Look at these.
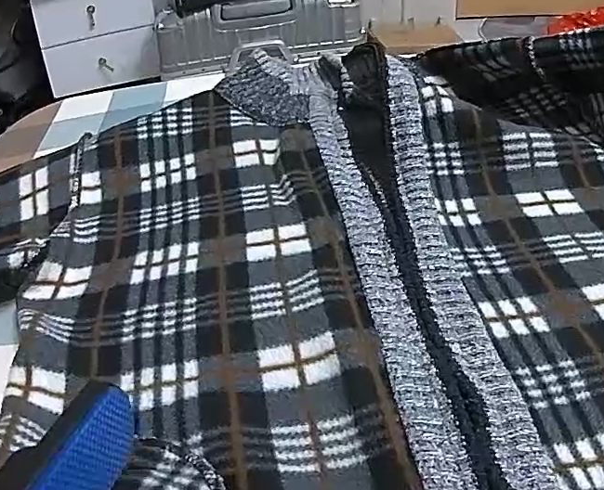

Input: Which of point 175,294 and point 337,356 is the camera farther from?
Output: Point 175,294, I'd say.
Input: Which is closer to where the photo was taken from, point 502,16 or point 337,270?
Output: The closer one is point 337,270.
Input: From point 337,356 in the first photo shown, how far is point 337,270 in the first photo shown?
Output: Roughly 6.1 cm in a straight line.
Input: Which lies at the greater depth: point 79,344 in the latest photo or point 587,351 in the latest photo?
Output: Point 79,344 in the latest photo is deeper.
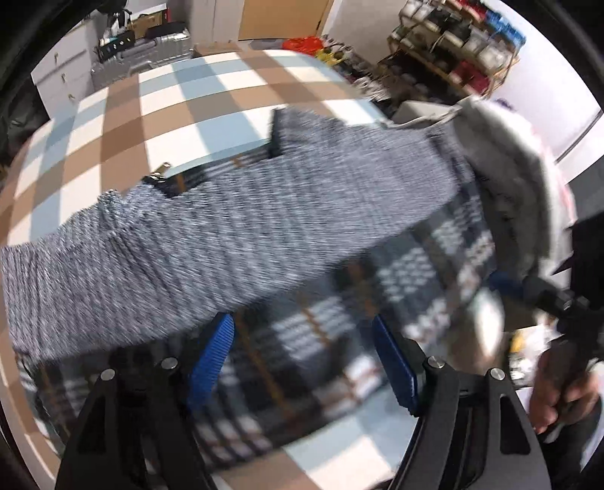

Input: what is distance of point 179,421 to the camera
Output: I'd say 4.4 cm.
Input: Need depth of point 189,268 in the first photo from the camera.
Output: Approximately 33.5 cm.
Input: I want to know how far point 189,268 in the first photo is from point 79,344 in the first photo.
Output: It's about 8.0 cm.
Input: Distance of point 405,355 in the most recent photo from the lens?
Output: Maybe 7.6 cm.
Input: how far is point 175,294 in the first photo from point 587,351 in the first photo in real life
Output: Roughly 22.2 cm in a straight line.
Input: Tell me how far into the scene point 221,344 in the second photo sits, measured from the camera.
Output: It's about 9.2 cm away.
